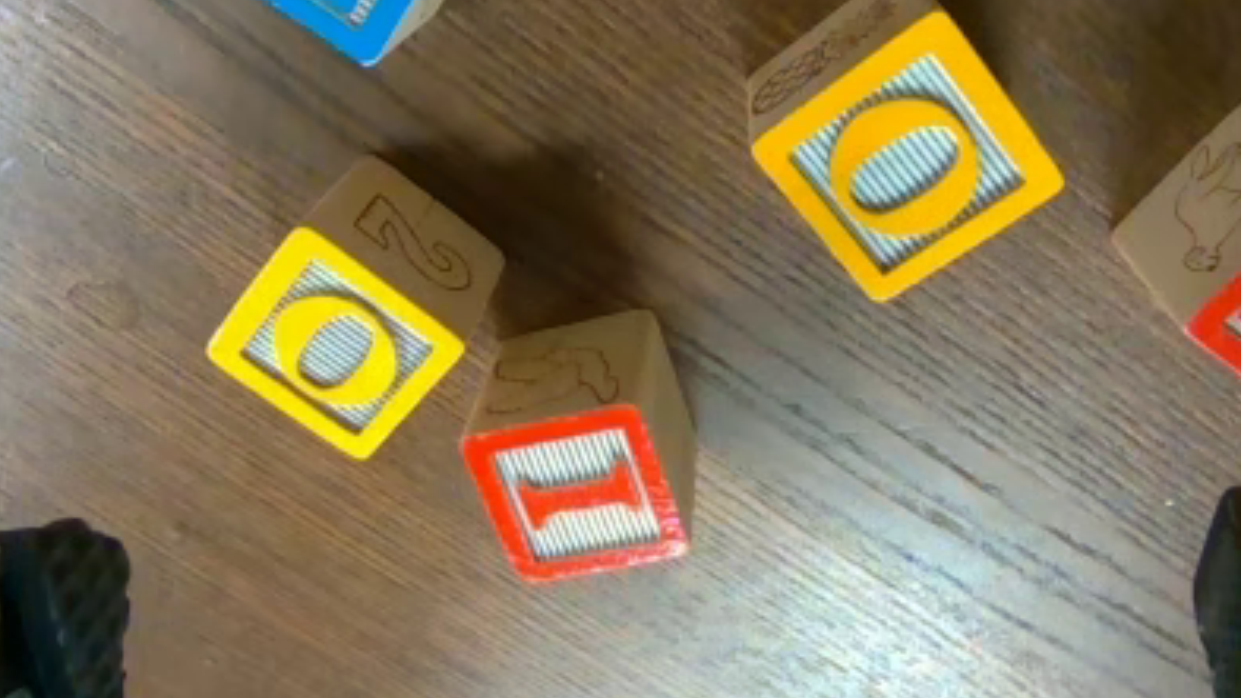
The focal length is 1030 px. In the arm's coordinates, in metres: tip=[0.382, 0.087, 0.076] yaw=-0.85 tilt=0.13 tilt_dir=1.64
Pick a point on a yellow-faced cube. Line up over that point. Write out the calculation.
Yellow-faced cube: at (898, 150)
Where the gripper would land: (677, 228)
Offset right in the image ≈ 0.030 m
Offset up in the image ≈ 0.025 m
Image right, in the arm's axes = (cos(yaw), sin(yaw)) = (cos(-0.85), sin(-0.85)) = (0.660, -0.751)
Image up, in the arm's axes = (-sin(yaw), cos(yaw)) = (0.751, 0.660)
Move = offset right × image right + offset up × image up = 0.030 × (0.660, -0.751) + 0.025 × (0.751, 0.660) = (0.039, -0.006) m
Goal = tip + move = (0.382, 0.087) + (0.039, -0.006) = (0.421, 0.081) m
Length of the move = √(0.039² + (-0.006)²) = 0.039 m
Lined up before the move (within 0.02 m)? 0.039 ≥ 0.02, so no
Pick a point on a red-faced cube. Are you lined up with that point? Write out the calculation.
Red-faced cube: at (582, 443)
Where the gripper would land: (677, 228)
Offset right in the image ≈ -0.012 m
Offset up in the image ≈ -0.024 m
Image right, in the arm's axes = (cos(yaw), sin(yaw)) = (cos(-0.85), sin(-0.85)) = (0.660, -0.751)
Image up, in the arm's axes = (-sin(yaw), cos(yaw)) = (0.751, 0.660)
Move = offset right × image right + offset up × image up = -0.012 × (0.660, -0.751) + (-0.024) × (0.751, 0.660) = (-0.026, -0.007) m
Goal = tip + move = (0.382, 0.087) + (-0.026, -0.007) = (0.356, 0.080) m
Length of the move = √((-0.026)² + (-0.007)²) = 0.027 m
Lined up (within 0.02 m)? 0.027 ≥ 0.02, so no
